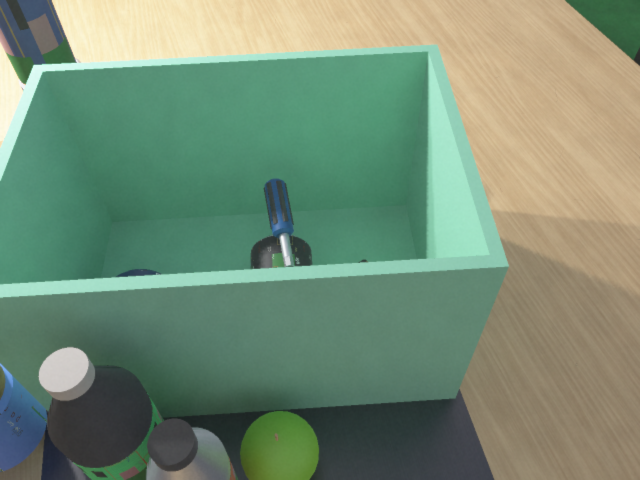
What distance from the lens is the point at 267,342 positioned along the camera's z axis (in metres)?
0.455

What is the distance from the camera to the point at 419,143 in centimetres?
61.3

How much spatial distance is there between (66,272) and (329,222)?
29.6 centimetres

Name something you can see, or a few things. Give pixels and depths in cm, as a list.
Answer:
- screwdriver (280,216): 58.7 cm

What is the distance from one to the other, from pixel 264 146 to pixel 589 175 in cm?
42.5

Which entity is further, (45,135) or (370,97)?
(370,97)

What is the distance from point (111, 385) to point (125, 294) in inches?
2.43

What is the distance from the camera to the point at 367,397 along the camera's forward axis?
1.809ft

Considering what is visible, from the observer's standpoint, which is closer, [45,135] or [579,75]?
[45,135]

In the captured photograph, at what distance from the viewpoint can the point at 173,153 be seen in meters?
0.628

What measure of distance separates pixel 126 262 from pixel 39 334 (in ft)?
0.821

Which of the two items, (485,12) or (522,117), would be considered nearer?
(522,117)

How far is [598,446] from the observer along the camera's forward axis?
1.763ft

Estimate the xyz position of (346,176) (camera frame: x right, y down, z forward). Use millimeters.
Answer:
(31, -73, 672)

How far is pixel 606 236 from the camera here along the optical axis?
688 mm

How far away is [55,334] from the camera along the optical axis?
42.6 centimetres

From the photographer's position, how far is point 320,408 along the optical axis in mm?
562

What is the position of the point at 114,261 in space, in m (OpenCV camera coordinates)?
(-0.237, 0.025, 0.672)
